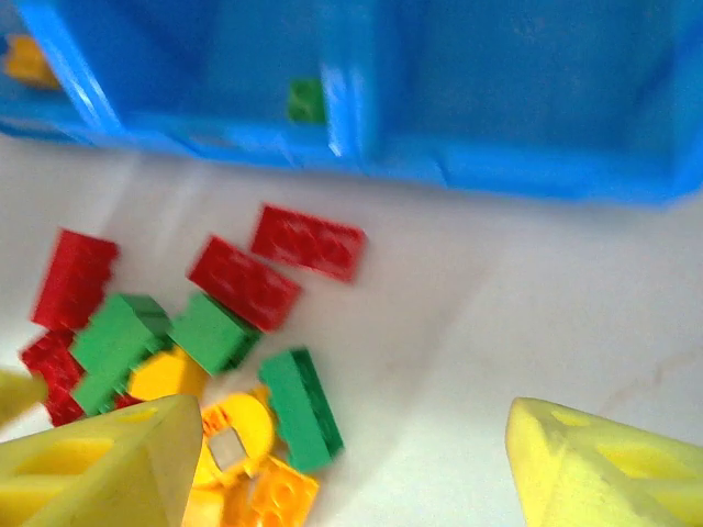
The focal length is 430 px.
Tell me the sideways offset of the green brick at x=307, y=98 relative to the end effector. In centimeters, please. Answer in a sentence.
With respect to the gripper tips, the lateral displacement of the green brick at x=307, y=98 is 2.8 centimeters left.

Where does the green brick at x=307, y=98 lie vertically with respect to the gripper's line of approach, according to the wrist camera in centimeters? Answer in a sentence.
For the arm to point straight at the green brick at x=307, y=98, its up/down shift in the gripper's own frame is 4.5 centimeters up.

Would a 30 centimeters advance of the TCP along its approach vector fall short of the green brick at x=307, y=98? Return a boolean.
false

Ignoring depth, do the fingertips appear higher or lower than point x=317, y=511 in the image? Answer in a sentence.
In the image, the fingertips appear higher than point x=317, y=511.

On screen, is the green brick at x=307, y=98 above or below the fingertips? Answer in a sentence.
In the image, the green brick at x=307, y=98 is above the fingertips.

